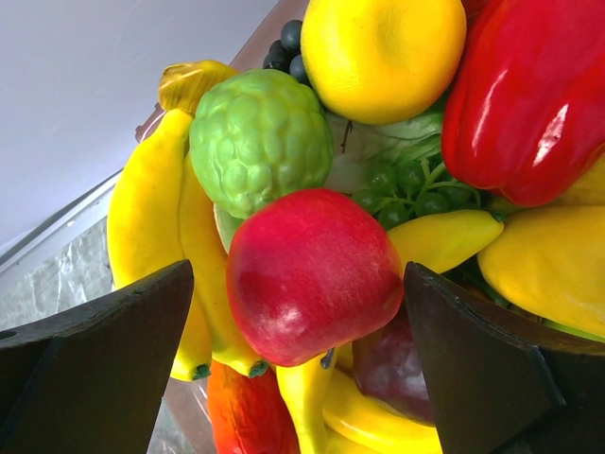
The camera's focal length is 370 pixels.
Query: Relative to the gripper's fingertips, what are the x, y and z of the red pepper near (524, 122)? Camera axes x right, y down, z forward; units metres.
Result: (0.088, -0.058, -0.007)
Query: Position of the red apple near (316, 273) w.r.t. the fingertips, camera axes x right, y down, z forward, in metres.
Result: (0.008, 0.000, -0.011)
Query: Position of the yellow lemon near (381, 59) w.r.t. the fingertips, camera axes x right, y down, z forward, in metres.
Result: (0.035, -0.088, 0.006)
